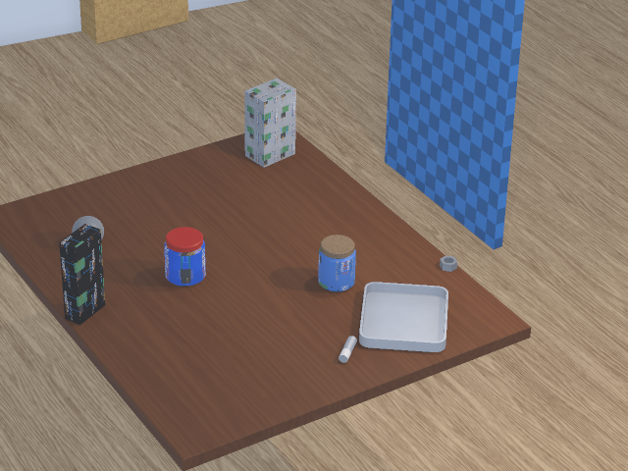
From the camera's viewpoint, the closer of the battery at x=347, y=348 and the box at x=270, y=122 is the battery.
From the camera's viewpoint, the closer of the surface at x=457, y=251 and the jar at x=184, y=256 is the jar at x=184, y=256.
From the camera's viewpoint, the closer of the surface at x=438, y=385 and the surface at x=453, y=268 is the surface at x=453, y=268.
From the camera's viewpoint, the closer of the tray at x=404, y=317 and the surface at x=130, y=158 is the tray at x=404, y=317.
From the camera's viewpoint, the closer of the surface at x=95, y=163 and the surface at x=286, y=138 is the surface at x=286, y=138.
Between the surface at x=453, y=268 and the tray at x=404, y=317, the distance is 0.20 m.
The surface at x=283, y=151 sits 4.02 m from the camera.
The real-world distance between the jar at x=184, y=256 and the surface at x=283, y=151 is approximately 0.55 m.
